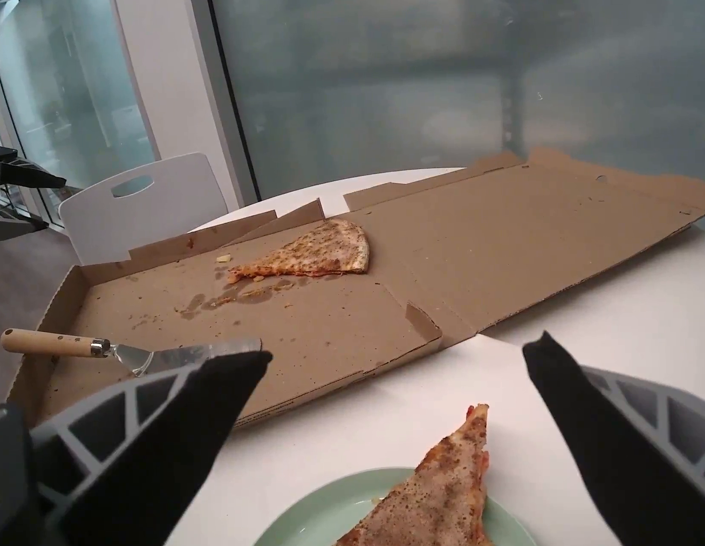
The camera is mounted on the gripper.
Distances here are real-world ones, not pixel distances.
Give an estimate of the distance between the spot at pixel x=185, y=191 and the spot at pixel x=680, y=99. 1247 millimetres
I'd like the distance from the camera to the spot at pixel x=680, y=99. 630 millimetres
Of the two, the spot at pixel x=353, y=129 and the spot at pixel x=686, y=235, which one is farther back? the spot at pixel x=353, y=129
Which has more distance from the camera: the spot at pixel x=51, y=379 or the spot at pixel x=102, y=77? the spot at pixel x=102, y=77
